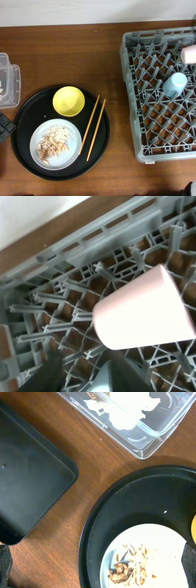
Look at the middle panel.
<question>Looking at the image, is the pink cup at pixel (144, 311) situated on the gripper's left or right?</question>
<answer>right</answer>
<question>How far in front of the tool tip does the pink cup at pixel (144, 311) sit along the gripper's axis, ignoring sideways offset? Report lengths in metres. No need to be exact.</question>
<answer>0.06 metres</answer>
